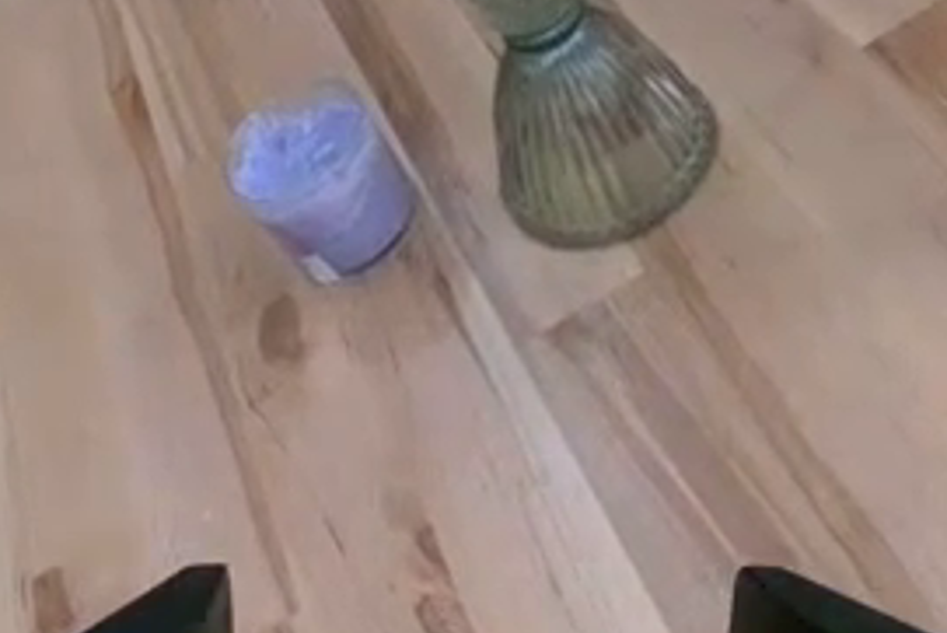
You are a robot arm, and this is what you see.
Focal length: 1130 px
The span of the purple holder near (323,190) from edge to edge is 5 centimeters.
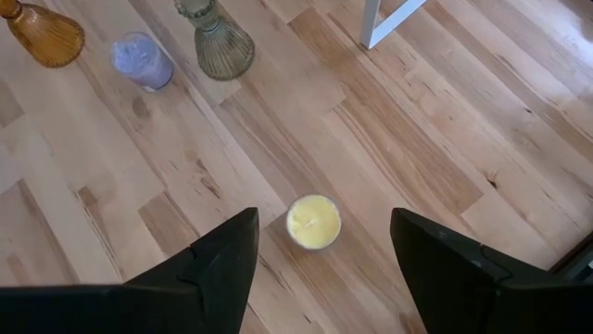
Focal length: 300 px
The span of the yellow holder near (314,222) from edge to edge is 5 centimeters.
